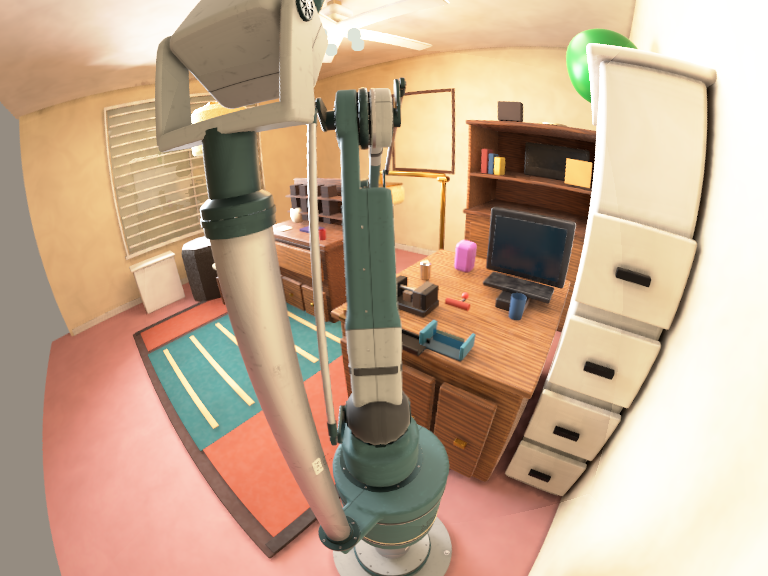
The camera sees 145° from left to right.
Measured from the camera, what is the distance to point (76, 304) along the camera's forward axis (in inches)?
100.70

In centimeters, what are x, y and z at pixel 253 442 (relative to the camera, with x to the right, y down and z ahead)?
(-82.0, 97.1, 162.2)

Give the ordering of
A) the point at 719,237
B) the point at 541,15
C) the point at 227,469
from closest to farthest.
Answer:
the point at 719,237 → the point at 227,469 → the point at 541,15

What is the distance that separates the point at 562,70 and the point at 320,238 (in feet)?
10.785

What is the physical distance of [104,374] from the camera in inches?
80.16

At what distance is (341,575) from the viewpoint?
3.021 ft

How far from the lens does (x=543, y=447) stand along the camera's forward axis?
3.877 feet

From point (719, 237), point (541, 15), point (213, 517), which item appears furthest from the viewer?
point (541, 15)

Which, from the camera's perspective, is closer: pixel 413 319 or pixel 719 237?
pixel 719 237

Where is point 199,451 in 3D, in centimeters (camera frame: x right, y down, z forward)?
(-118.8, 105.3, 151.0)

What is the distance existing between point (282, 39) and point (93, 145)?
448.4 cm

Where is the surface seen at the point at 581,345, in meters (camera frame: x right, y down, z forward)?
(0.691, 0.201, 0.897)

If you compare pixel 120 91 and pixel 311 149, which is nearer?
pixel 311 149

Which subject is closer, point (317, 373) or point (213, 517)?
point (213, 517)

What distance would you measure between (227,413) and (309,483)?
74.64 inches

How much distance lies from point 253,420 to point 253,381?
188.7 cm

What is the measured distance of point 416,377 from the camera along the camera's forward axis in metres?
1.308

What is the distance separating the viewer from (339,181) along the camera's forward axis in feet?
9.335

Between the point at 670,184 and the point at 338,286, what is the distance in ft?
8.436

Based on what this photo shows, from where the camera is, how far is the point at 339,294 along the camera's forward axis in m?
2.832

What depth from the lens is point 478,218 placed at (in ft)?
9.124

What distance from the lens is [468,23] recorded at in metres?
2.146

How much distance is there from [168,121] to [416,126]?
432.2 centimetres
